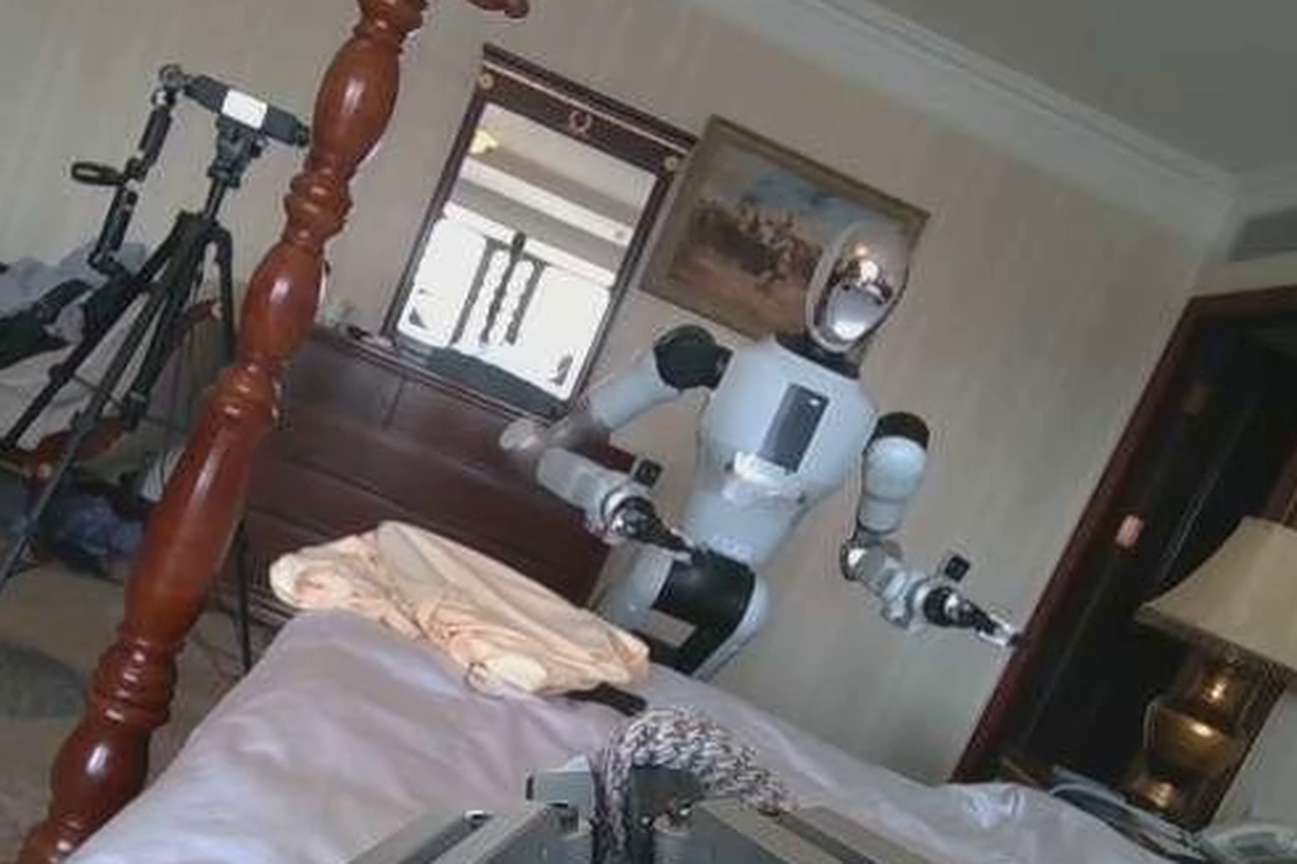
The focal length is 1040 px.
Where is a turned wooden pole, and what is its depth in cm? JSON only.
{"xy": [104, 759], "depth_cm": 122.2}
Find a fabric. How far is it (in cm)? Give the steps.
Position in the image: (508, 630)
Edge pixels: (312, 547), (630, 684)
Span in the image = √((630 − 312)² + (684 − 547)²) = 346 px
Physical span ≈ 47.2 cm
Depth = focal length × physical span ÷ span in the image = 1040 × 47.2 ÷ 346 = 141.9 cm
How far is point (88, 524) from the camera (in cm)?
308.9
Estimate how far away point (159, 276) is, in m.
2.092
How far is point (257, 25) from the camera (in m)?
3.317
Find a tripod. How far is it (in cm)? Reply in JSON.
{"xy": [167, 284], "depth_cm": 193.9}
